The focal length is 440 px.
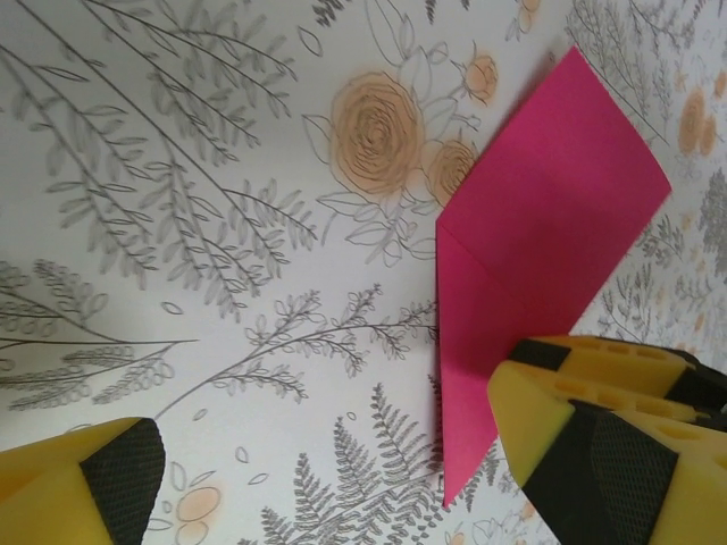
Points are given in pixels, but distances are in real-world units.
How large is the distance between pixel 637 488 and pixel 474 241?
4.59 inches

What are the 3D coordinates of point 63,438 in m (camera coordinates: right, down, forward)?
(-0.055, 0.030, 0.079)

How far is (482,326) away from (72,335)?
148 mm

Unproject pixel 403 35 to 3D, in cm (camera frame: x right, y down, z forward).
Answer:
(1.2, -7.9, 14.6)

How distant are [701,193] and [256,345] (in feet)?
1.281

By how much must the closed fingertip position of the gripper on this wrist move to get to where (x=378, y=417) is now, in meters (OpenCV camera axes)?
(0.003, 0.023, 0.082)

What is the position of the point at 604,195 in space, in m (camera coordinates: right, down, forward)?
(0.116, -0.038, 0.215)

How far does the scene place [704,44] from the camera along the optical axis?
0.990ft

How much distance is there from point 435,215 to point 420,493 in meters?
0.128

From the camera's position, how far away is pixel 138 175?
0.349 ft

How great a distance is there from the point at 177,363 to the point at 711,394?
18.1cm

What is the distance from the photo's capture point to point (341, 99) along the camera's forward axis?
0.449ft

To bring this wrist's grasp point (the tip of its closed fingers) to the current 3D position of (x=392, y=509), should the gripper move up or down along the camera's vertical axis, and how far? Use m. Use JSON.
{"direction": "down", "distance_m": 0.069}

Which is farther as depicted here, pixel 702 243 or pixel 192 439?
pixel 702 243

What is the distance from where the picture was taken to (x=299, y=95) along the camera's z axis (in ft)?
0.420

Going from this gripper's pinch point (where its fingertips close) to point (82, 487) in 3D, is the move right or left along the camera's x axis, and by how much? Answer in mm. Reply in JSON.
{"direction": "left", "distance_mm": 47}

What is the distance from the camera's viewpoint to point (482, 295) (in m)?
0.188

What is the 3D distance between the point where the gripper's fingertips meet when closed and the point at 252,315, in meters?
0.058

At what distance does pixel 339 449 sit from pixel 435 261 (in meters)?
0.081

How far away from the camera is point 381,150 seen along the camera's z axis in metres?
0.150

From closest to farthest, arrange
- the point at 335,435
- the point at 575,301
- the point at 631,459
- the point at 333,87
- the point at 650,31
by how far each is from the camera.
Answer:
the point at 631,459
the point at 333,87
the point at 335,435
the point at 575,301
the point at 650,31

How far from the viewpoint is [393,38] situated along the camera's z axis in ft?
0.472

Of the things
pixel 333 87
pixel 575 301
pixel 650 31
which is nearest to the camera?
pixel 333 87

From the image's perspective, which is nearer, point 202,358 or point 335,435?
point 202,358

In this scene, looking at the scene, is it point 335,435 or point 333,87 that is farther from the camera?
point 335,435

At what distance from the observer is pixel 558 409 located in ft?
0.448

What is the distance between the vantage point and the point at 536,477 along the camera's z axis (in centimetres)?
14.2
